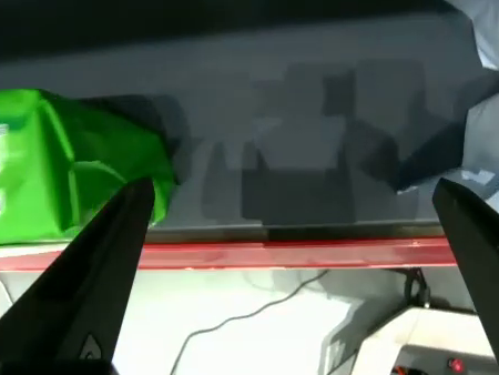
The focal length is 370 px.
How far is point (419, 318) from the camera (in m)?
0.842
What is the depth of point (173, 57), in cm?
25.2
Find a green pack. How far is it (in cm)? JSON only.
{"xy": [14, 166], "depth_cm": 14.6}
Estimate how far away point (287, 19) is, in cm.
24.5
